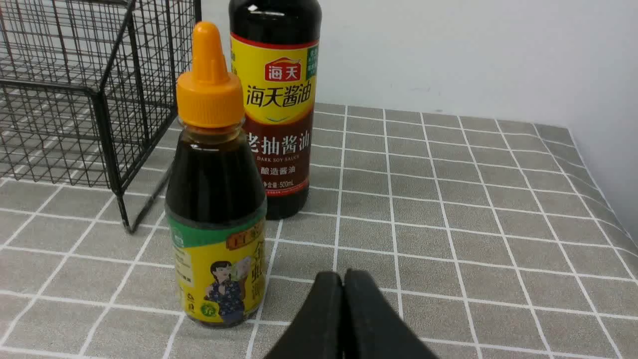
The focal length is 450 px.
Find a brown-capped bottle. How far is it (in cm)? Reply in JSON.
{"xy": [276, 109], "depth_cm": 32.3}
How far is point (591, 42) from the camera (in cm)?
53.0
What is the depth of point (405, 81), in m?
0.567
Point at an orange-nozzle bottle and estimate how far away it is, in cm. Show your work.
Location: (215, 199)
Edges: (171, 175), (259, 175)
Size in the image = 259 - 171 = 88 px
Actual size: about 4.6 cm
Distance from the camera = focal length * actual size / size in the image = 450 * 4.6 / 88 = 23.5 cm
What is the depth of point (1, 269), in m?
0.317
